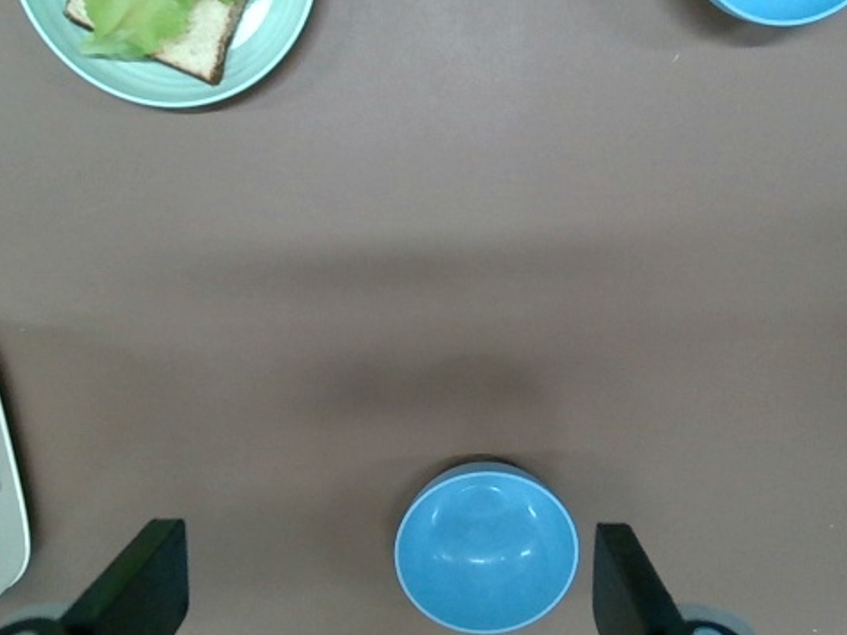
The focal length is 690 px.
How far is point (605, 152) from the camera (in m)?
0.492
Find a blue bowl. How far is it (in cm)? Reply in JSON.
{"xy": [486, 557], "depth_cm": 54.8}
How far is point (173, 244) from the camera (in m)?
0.504
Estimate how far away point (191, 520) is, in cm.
55.5
